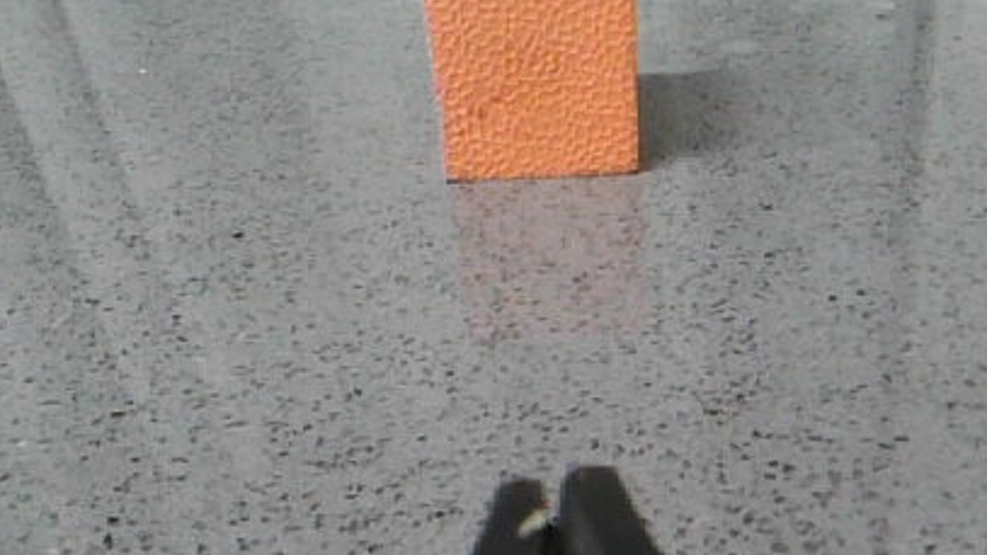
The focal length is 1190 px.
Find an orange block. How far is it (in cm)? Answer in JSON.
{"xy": [532, 49], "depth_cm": 33.8}
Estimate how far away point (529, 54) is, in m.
0.339
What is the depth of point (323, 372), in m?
0.274
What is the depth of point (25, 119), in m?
0.422
